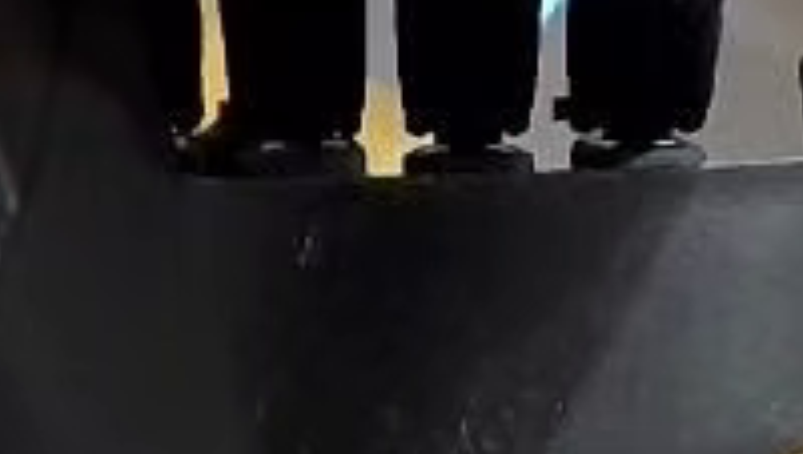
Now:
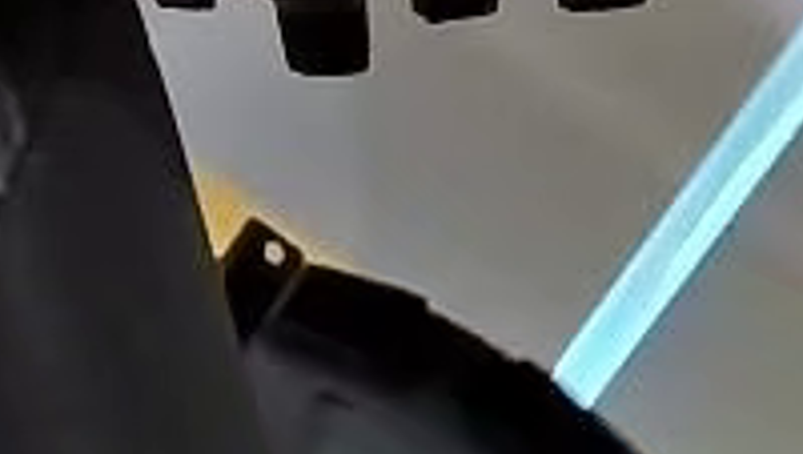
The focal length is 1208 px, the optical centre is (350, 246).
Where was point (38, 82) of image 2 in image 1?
on the gripper
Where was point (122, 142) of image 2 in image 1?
on the gripper
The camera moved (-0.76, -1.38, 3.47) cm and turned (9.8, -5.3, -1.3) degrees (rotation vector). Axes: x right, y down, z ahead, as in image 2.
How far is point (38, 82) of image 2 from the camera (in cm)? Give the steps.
Same point in image 1: it moves with the camera, so can't triangulate
Estimated depth ~ 6.1 cm
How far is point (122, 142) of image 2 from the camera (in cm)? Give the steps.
Same point in image 1: it moves with the camera, so can't triangulate
Estimated depth ~ 6.6 cm
